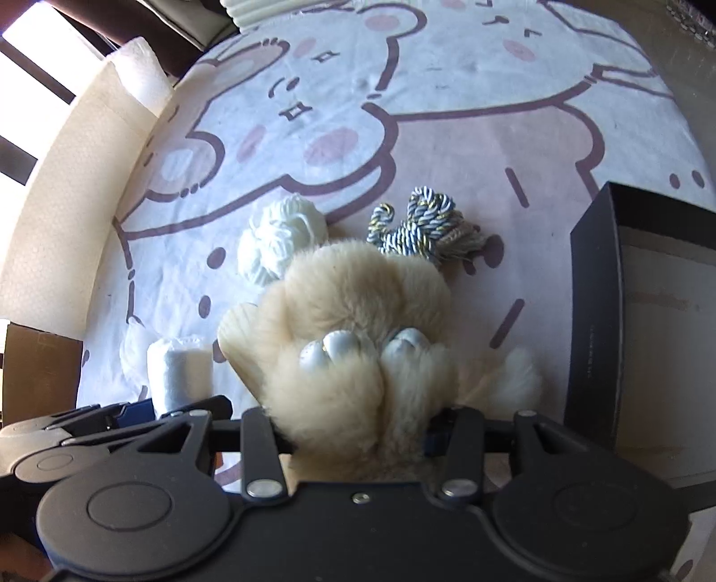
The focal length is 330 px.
deeper object, the black box located at (595, 305) vs the fluffy cream plush located at (353, 313): the black box
depth order pixel (340, 90) vs pixel (432, 327) - farther: pixel (340, 90)
nearer of pixel (438, 48) and pixel (631, 368): pixel (631, 368)
pixel (465, 429) z distance from camera: 8.0 cm
